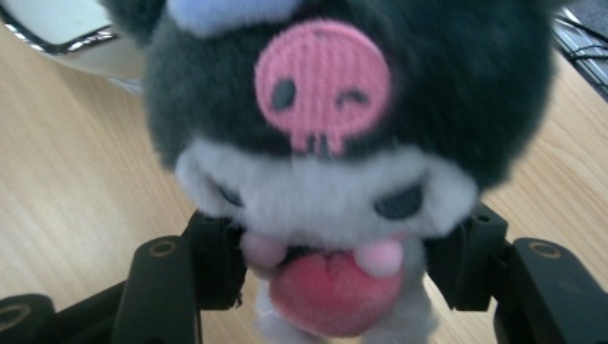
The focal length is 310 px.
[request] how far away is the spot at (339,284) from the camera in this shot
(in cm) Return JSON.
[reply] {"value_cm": 6.9}
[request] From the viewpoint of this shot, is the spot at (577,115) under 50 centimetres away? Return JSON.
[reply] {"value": true}
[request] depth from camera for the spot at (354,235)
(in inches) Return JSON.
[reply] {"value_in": 2.6}
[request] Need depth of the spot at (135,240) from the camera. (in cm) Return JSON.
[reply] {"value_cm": 20.8}
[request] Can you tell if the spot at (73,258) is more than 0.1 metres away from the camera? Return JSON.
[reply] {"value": true}
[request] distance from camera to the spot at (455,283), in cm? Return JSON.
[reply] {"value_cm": 7.5}
